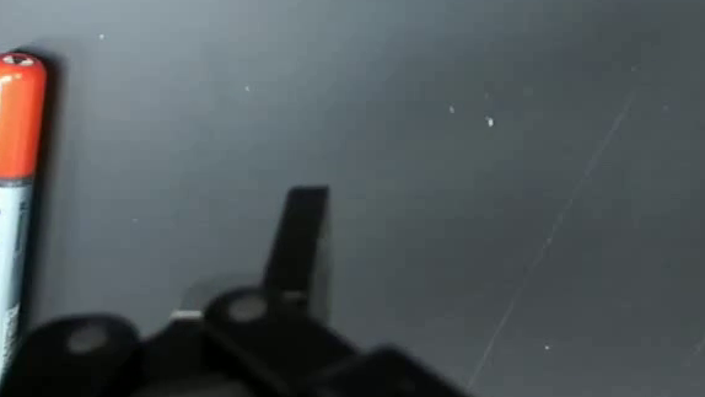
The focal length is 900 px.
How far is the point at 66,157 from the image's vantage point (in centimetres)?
30.4

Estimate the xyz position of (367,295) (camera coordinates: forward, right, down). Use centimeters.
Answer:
(31.4, 0.6, 3.3)

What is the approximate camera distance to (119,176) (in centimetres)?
30.5

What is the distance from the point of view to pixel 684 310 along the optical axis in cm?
30.7

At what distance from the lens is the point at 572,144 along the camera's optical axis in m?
0.288

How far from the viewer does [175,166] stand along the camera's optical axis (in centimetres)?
30.2

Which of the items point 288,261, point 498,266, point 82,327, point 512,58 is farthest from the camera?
point 498,266

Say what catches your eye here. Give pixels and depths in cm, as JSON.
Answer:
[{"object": "red-capped Artline marker", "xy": [3, 198], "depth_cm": 29.8}]

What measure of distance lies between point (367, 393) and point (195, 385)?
1.19 inches

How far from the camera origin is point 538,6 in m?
0.272

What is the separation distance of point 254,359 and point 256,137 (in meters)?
0.193

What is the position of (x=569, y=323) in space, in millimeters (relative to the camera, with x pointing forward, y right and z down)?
(312, 75, 43)

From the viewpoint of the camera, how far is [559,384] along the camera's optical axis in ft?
1.055

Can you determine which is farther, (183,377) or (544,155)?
(544,155)

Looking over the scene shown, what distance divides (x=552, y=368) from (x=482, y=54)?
0.116 m

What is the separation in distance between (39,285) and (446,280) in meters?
0.140

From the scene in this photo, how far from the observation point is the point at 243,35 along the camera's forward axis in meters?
0.283
